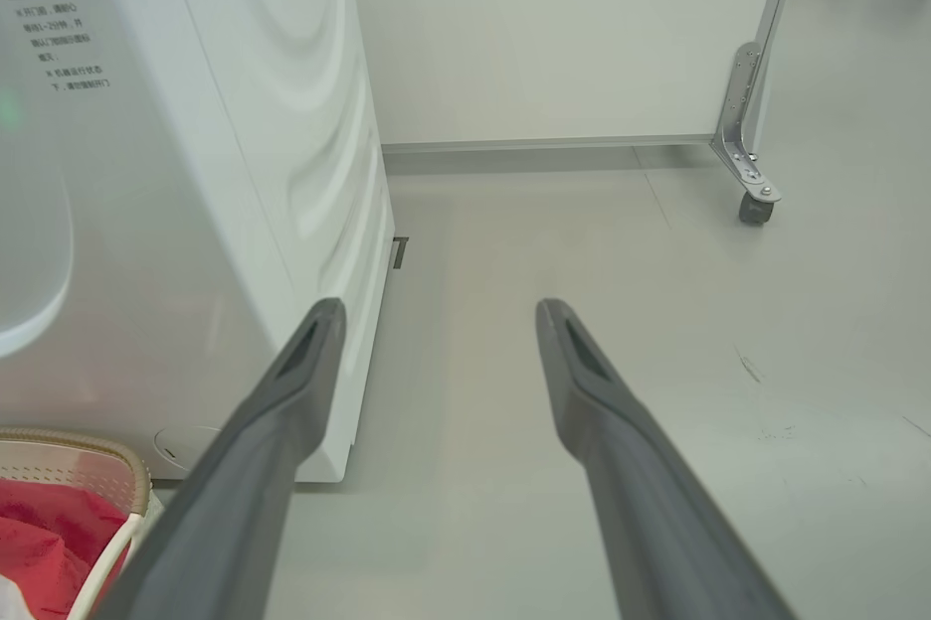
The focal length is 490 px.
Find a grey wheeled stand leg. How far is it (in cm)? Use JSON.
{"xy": [728, 143], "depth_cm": 87.1}
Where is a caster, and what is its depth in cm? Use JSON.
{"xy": [755, 211], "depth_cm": 77.5}
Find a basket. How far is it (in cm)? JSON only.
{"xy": [17, 454], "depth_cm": 46.3}
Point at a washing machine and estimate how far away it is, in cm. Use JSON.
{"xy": [88, 72], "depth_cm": 22.6}
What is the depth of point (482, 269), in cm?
79.6
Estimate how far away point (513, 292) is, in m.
0.747
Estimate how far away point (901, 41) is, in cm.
140.6
